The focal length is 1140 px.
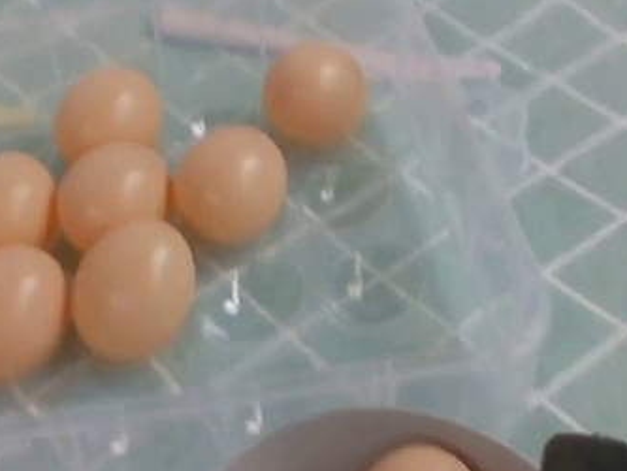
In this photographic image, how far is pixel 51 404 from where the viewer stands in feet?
1.354

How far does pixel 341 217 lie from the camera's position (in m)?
0.481

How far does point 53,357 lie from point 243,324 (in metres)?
0.074

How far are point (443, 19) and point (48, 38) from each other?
20.3 cm

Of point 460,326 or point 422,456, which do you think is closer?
point 422,456

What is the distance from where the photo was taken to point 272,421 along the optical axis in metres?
0.354

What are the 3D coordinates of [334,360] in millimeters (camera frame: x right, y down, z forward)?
(8, 46, 424)

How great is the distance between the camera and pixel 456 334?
0.432 metres

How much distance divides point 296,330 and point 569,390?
0.329ft

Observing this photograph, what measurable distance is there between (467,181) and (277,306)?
0.087m

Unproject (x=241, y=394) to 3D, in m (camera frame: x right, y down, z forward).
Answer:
(-0.022, 0.048, 0.346)

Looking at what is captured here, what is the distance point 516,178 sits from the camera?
0.501m

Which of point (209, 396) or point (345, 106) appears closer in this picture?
point (209, 396)

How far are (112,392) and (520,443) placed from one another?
0.146 m

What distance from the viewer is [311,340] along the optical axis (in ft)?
1.416

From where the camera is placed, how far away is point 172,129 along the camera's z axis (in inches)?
20.21

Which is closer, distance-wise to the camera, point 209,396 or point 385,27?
point 209,396

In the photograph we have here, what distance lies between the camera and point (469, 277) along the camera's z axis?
0.454 m

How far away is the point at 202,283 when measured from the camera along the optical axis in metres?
0.455

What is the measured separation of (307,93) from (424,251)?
8.7 centimetres

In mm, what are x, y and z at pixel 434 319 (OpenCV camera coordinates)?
(45, 32, 438)
